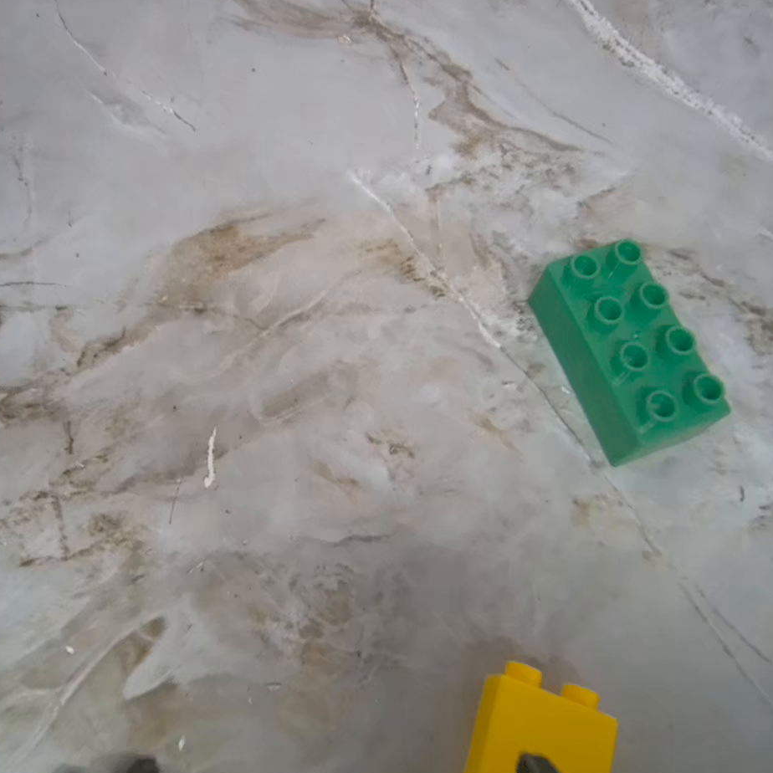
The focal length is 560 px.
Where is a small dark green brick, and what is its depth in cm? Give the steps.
Location: (647, 389)
Opposite edges: (580, 253), (675, 442)
Span in pixels = √((675 - 580)² + (442 - 253)²) = 212 px
Real span ≈ 6.3 cm
Depth = focal length · real span / span in pixels = 560 · 6.3 / 212 = 16.6 cm
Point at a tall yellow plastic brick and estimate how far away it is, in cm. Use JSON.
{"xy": [529, 719], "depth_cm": 14.4}
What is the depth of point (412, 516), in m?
0.18
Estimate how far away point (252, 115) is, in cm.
22.4
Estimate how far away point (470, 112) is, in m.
0.23
